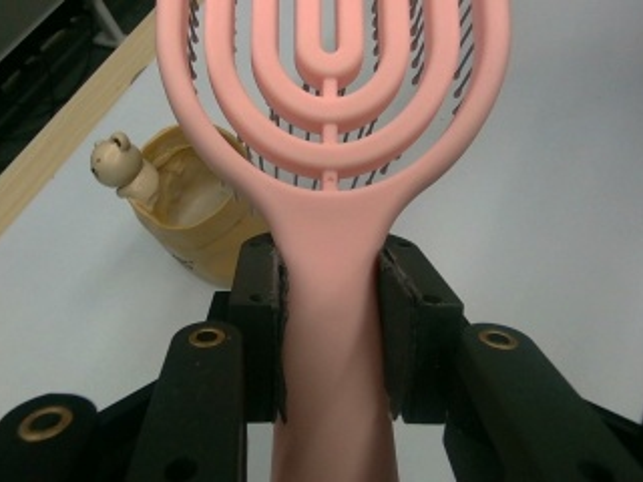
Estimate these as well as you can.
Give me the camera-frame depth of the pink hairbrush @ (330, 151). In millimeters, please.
Its depth is about 78 mm.
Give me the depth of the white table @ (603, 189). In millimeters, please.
Its depth is about 264 mm.
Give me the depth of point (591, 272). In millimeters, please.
Its depth is about 242 mm.
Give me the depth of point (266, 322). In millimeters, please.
Its depth is about 65 mm.
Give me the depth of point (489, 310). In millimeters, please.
Its depth is about 241 mm.
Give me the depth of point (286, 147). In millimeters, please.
Its depth is about 77 mm.
